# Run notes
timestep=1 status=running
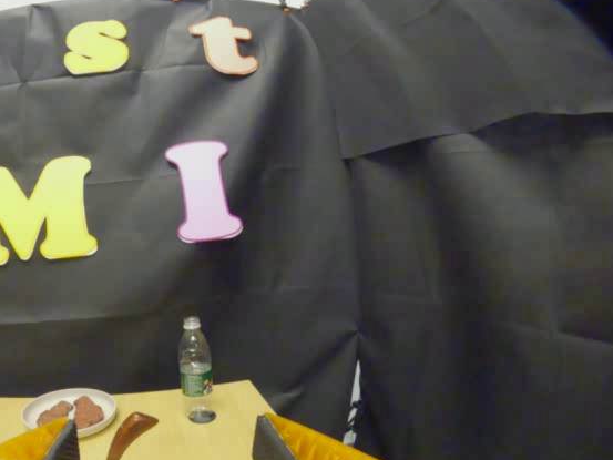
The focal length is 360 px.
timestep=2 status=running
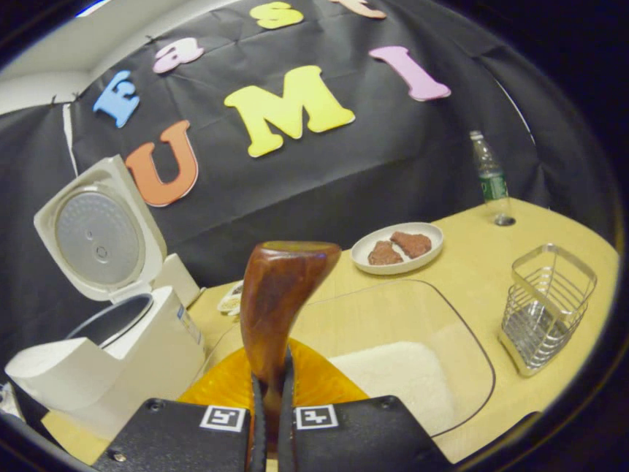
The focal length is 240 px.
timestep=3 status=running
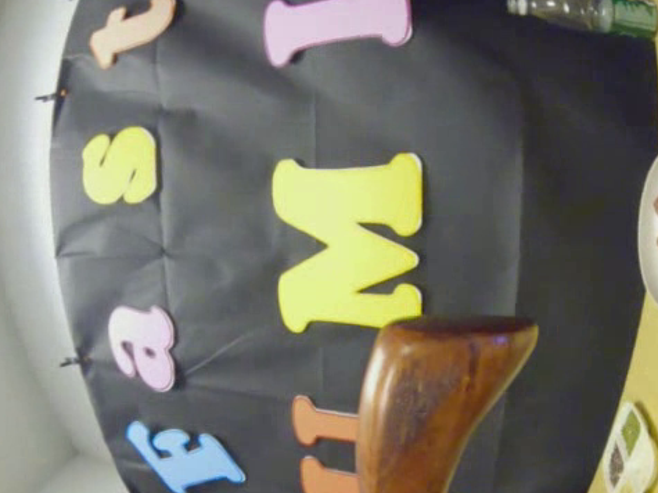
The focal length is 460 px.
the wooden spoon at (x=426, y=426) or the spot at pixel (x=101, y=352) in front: The wooden spoon at (x=426, y=426)
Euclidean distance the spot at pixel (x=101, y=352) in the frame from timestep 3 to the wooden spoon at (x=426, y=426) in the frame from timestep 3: 1267 mm
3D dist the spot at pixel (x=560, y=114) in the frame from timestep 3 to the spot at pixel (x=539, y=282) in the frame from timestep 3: 324 mm
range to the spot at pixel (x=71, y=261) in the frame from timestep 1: 752 mm
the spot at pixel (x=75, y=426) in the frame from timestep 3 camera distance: 1735 mm
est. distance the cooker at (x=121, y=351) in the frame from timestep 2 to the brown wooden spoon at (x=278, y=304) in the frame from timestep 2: 201 mm
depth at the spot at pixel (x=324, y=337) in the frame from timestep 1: 1040 mm
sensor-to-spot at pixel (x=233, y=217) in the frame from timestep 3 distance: 914 mm
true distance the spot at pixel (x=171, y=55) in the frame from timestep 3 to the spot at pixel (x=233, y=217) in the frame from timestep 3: 467 mm
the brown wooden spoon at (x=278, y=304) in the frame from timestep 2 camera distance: 81 mm
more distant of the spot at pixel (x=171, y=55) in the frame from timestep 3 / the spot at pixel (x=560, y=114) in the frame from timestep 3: The spot at pixel (x=171, y=55) in the frame from timestep 3
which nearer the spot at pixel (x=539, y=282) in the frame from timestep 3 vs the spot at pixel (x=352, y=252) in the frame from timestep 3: The spot at pixel (x=539, y=282) in the frame from timestep 3
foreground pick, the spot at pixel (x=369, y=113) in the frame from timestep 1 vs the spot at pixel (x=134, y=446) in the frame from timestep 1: The spot at pixel (x=134, y=446) in the frame from timestep 1
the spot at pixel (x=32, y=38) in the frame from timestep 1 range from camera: 739 mm
